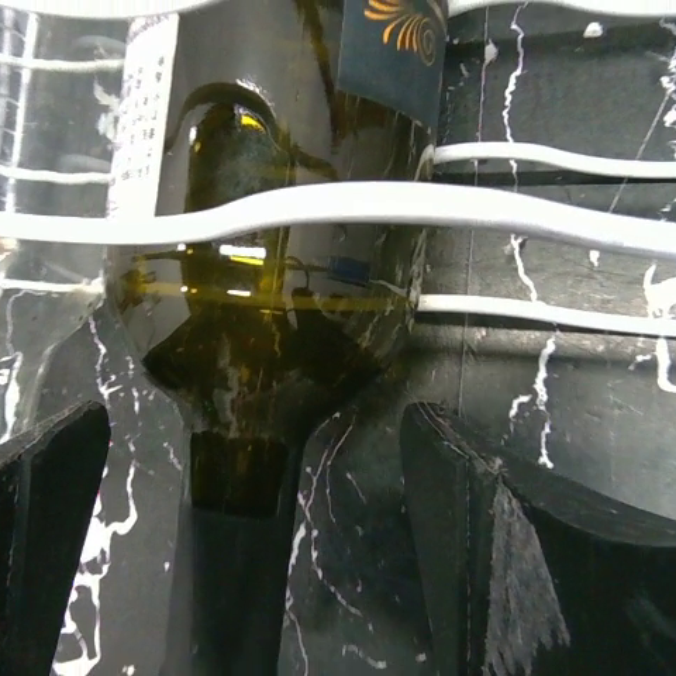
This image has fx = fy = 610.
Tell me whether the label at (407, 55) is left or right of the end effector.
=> right
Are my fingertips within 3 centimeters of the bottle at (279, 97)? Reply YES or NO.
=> NO
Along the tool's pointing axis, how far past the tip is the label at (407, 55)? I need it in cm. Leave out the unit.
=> 3.8
